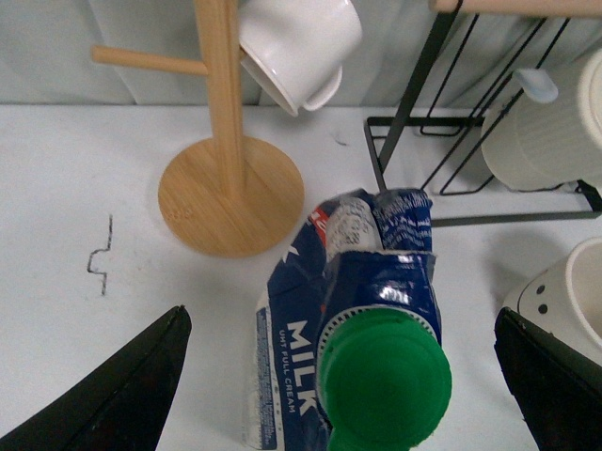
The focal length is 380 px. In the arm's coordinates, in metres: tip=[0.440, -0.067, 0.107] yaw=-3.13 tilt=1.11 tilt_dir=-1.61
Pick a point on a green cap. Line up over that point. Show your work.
Green cap: pixel (385, 377)
Where the gripper would land: (333, 310)
Error right in the image ≈ 0.008 m
Error up in the image ≈ -0.020 m
Image right, in the arm's axes = (cos(yaw), sin(yaw)) = (cos(-3.13), sin(-3.13)) = (-1.000, -0.012)
Image up, in the arm's axes = (-sin(yaw), cos(yaw)) = (0.012, -1.000)
Move = error right · image right + error up · image up = 0.008 · (-1.000, -0.012) + (-0.020) · (0.012, -1.000) = (-0.008, 0.020) m
Goal = tip + move = (0.440, -0.067) + (-0.008, 0.020) = (0.432, -0.047) m
Distance to move = √((-0.008)² + 0.020²) = 0.022 m
Lined up to begin with (within 0.02 m)? 0.022 ≥ 0.02, so no
